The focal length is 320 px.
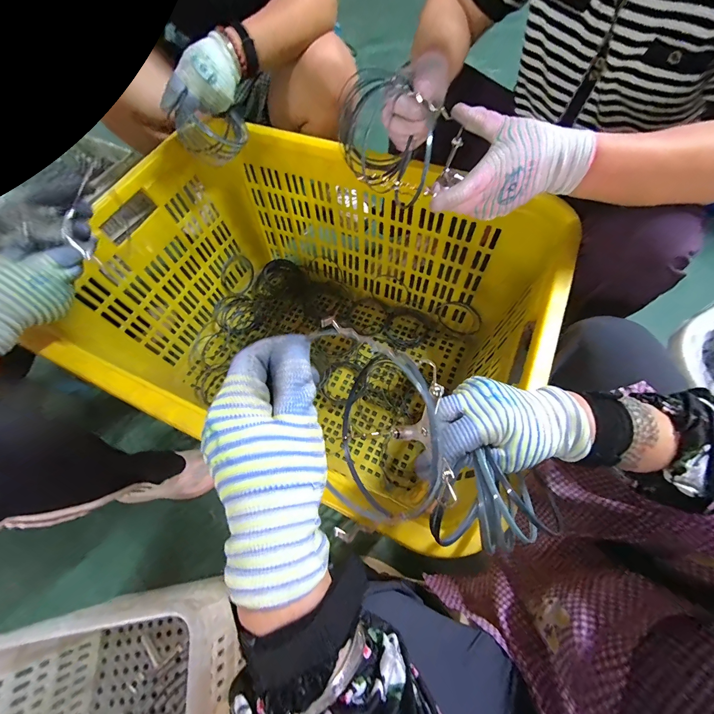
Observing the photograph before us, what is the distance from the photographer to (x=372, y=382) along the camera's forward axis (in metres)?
0.837

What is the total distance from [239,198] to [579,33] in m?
0.793

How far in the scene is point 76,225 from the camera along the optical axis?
18.26 inches

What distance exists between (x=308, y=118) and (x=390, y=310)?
1.752ft

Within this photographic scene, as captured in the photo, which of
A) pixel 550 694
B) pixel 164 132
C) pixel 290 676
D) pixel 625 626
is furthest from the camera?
pixel 164 132

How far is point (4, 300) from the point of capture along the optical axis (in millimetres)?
411

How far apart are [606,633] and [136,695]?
847 millimetres

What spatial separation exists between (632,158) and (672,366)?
0.846 feet

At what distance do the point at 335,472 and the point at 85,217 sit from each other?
63.3 centimetres

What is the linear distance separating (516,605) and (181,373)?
90.5 cm

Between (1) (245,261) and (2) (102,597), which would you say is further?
(1) (245,261)

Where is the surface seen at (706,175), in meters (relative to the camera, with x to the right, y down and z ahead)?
(0.406, -0.211, 0.371)

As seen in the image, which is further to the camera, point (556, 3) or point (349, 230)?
point (349, 230)

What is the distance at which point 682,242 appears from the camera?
0.431 m

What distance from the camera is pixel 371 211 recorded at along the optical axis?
73.9 centimetres

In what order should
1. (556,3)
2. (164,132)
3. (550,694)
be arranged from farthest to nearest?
(164,132) > (556,3) > (550,694)

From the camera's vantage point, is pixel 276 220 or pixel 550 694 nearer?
pixel 550 694

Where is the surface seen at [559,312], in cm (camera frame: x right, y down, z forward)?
(28.3, -6.2, 44.7)

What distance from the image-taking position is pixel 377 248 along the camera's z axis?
0.829 metres

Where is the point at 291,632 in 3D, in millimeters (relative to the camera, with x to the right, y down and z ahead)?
(-35, 145, 168)

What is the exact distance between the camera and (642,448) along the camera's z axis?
0.266 meters

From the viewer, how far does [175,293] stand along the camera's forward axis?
0.843 metres

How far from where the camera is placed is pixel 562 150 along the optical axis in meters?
0.366
